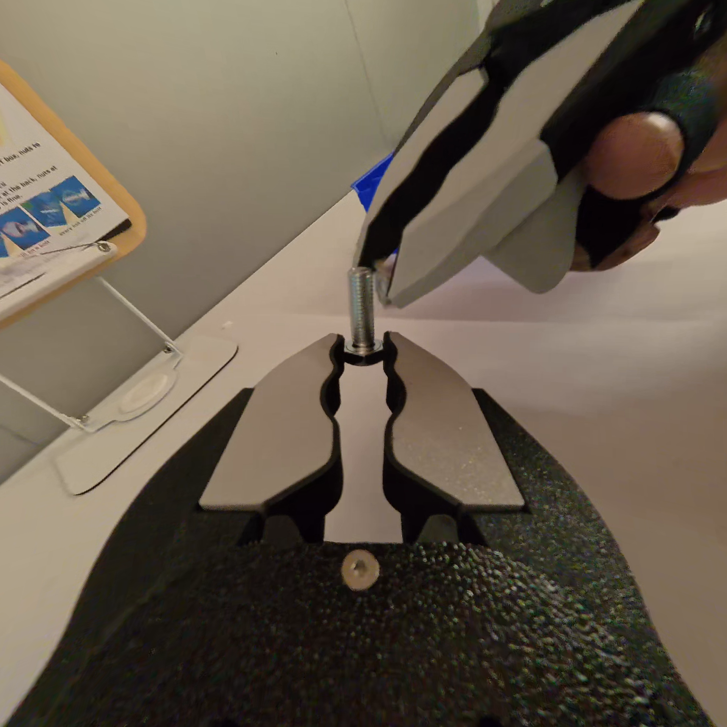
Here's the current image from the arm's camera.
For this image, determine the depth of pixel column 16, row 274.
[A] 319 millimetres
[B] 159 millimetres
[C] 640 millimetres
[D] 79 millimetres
[A] 319 millimetres
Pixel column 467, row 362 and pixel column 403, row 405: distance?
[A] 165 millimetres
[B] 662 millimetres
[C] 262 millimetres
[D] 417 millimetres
[A] 165 millimetres
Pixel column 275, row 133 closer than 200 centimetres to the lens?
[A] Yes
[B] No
[A] Yes
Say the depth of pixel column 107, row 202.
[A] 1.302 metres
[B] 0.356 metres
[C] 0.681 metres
[B] 0.356 metres
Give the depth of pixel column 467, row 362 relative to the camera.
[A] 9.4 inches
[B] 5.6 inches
[A] 9.4 inches
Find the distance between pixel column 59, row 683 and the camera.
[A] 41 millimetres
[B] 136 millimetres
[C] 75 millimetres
[A] 41 millimetres
